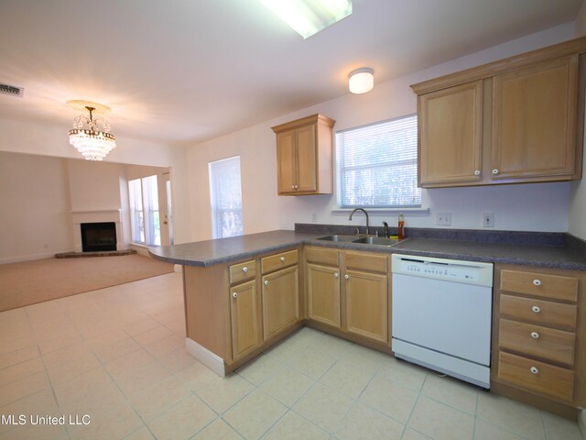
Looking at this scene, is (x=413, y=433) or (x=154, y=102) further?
(x=154, y=102)

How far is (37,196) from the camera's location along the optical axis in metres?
6.32

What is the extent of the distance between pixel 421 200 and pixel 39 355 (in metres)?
3.72

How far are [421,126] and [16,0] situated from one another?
8.78ft

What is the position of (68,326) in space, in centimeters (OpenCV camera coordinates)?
(-246, 117, 273)

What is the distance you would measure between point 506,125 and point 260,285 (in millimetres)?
2128

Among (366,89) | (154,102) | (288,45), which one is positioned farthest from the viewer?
(154,102)

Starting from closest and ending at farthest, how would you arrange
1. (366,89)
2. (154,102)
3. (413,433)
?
(413,433), (366,89), (154,102)

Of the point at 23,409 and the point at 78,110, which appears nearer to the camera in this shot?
the point at 23,409

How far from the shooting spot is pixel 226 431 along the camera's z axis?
1.43 metres

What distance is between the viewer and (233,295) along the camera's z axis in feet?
6.12

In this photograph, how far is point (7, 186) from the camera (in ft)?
19.4

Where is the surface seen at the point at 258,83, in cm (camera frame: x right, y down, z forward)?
(-34, -133, 244)

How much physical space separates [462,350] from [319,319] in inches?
45.9

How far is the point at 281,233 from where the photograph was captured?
10.2ft

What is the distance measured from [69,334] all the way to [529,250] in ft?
13.5

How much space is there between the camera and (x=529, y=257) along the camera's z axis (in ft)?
4.96

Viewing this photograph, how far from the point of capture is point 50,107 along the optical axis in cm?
277

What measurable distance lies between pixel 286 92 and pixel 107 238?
7.22 meters

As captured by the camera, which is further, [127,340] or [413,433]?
[127,340]

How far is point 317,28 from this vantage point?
1635 millimetres

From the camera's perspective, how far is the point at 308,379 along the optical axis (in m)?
1.83

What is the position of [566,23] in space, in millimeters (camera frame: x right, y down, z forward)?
(1885, -1354, 1722)
